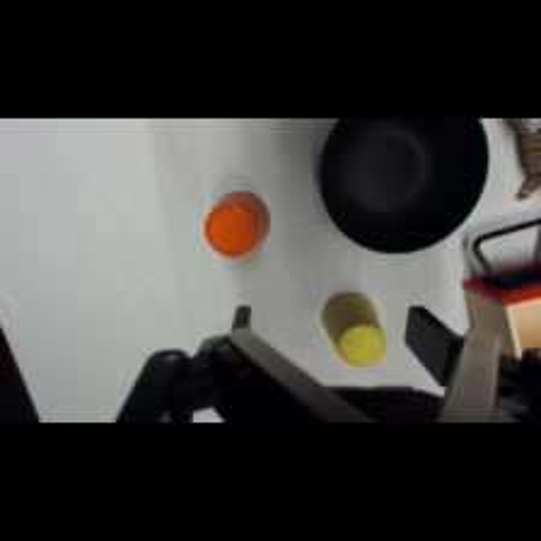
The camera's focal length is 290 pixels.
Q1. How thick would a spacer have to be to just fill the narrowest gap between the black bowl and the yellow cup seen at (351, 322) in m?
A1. 0.076

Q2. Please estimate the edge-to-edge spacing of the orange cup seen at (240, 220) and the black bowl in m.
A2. 0.069

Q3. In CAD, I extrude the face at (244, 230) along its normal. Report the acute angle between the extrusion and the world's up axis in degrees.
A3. 4

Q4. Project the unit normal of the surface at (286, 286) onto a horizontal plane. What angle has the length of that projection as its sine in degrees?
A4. 0

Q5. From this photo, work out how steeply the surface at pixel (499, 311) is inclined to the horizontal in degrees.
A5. 90

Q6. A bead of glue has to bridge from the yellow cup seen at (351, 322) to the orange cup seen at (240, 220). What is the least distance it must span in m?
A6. 0.128

